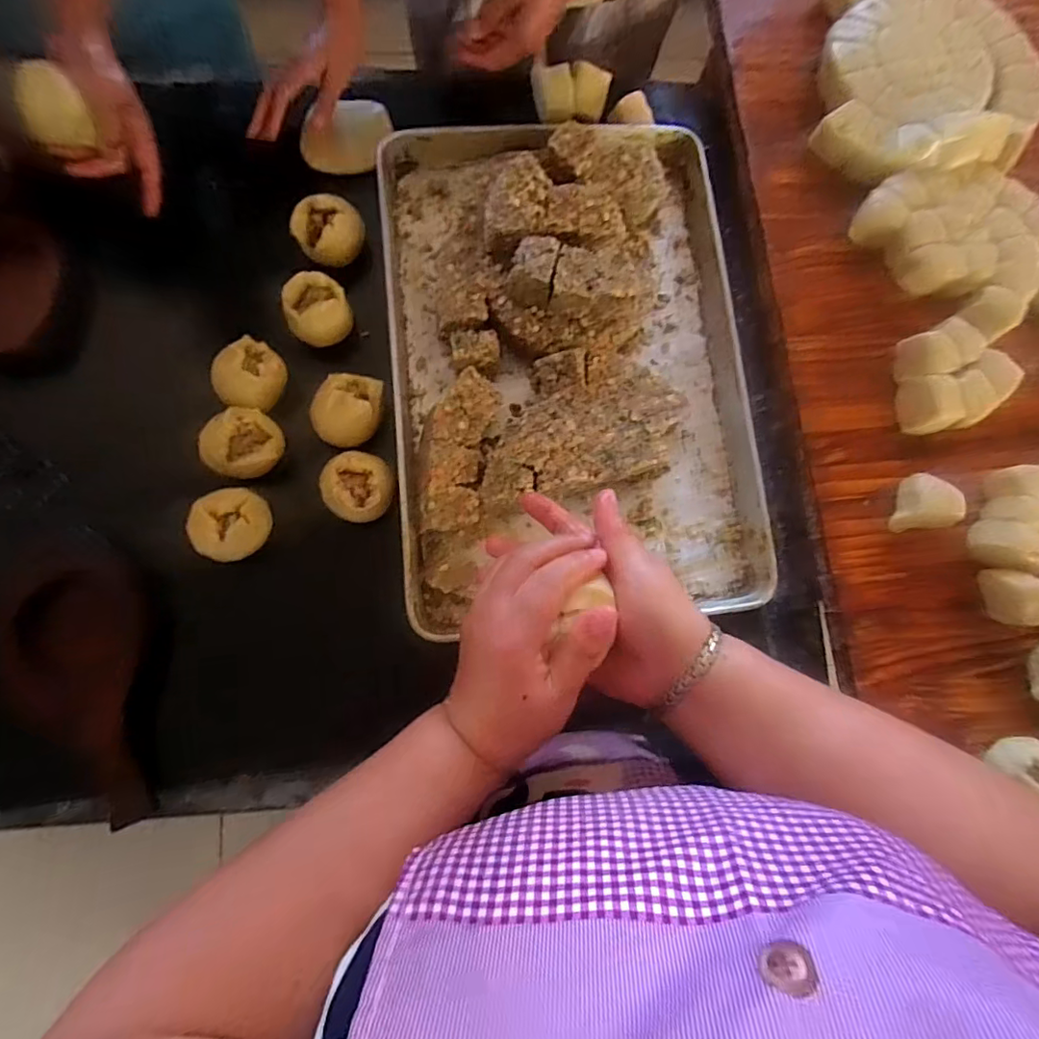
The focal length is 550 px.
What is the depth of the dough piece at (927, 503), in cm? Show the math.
Edge pixels: (890, 513), (967, 513)
True size ~ 8.7 cm
Size in pixels = 967 - 890 = 77 px
Depth = focal length * true size / size in pixels = 550 * 8.7 / 77 = 62.1 cm
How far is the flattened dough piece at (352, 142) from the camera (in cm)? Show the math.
Edge pixels: (301, 131), (393, 131)
True size ~ 11.8 cm
Size in pixels = 393 - 301 = 92 px
Depth = focal length * true size / size in pixels = 550 * 11.8 / 92 = 70.5 cm
